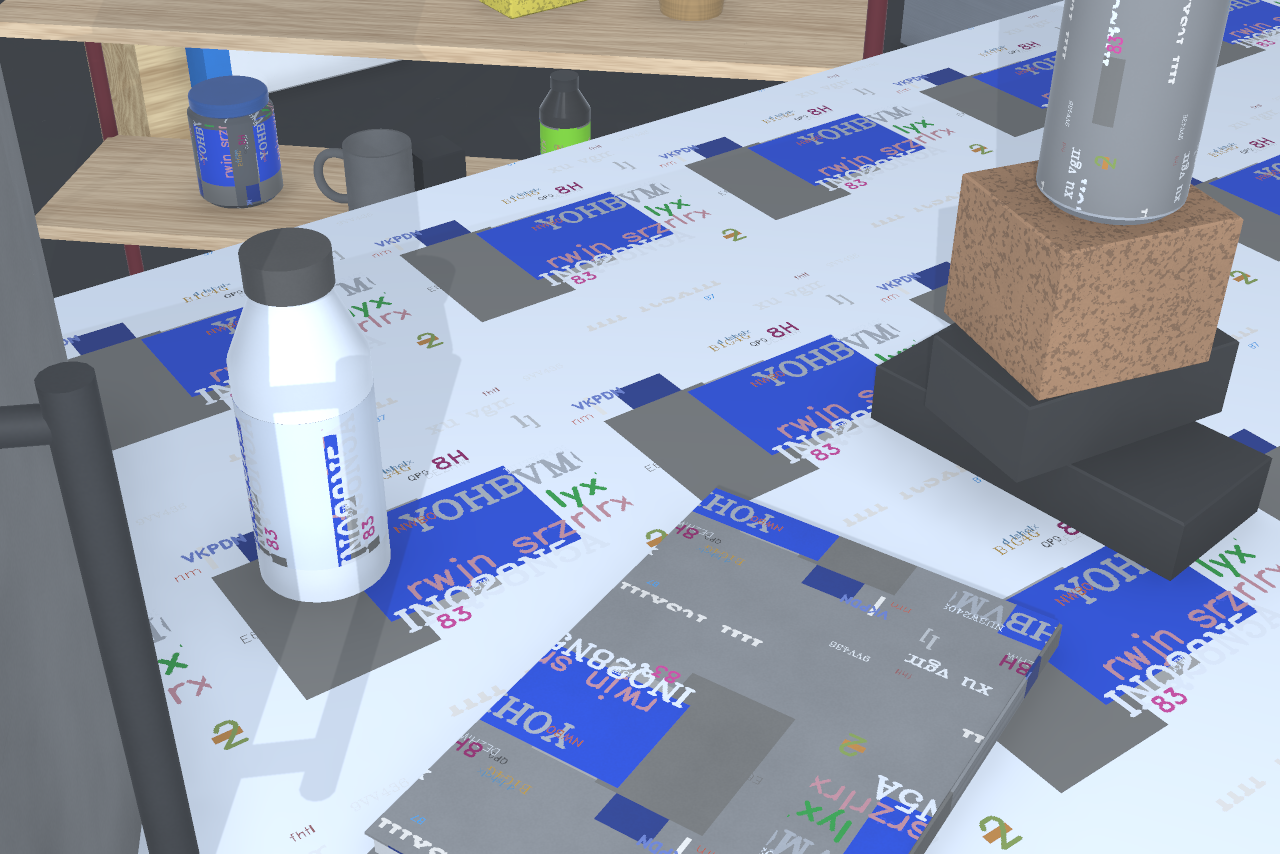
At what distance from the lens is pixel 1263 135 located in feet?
3.021

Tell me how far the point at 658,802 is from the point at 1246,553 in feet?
0.857

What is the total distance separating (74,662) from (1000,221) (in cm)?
34.8

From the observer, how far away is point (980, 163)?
887 millimetres

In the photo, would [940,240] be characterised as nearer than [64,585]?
No

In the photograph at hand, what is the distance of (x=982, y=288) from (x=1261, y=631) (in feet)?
0.518

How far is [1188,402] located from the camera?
2.056 ft

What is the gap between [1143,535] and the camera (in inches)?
23.57

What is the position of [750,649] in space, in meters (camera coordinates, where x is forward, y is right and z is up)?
(0.551, 0.037, -0.075)

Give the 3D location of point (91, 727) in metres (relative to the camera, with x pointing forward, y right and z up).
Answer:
(0.437, -0.148, -0.081)

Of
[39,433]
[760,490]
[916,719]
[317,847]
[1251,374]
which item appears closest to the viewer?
[39,433]

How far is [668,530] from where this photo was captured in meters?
0.621

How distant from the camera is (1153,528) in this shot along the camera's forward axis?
594 millimetres

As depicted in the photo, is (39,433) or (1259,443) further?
(1259,443)

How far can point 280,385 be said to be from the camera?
0.533 m

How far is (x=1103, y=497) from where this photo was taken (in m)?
0.606

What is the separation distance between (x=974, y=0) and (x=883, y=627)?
86.77 inches

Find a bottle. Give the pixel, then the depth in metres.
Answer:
(307, 422), 0.541 metres
